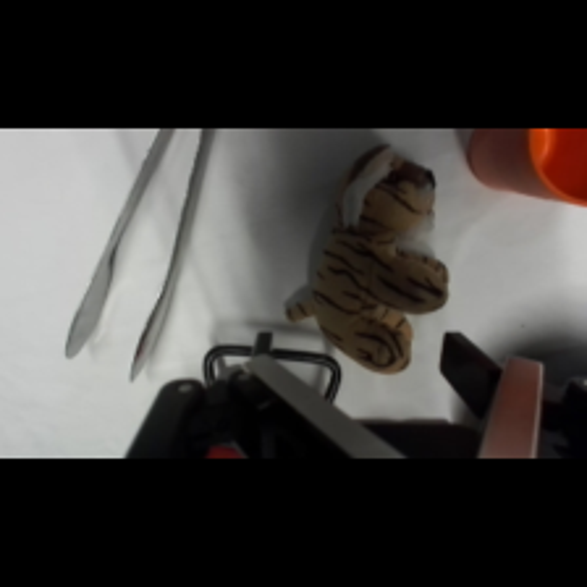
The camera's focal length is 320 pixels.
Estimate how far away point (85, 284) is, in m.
0.260
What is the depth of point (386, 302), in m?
0.184
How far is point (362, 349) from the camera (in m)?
0.189
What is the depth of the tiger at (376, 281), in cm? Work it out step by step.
True span: about 12.2 cm
Edge pixels: (345, 353), (426, 171)
Span in pixels = sqrt((426 - 345)^2 + (353 - 171)^2) = 199 px
Distance = focal length * true span / span in pixels = 320 * 12.2 / 199 = 19.6 cm
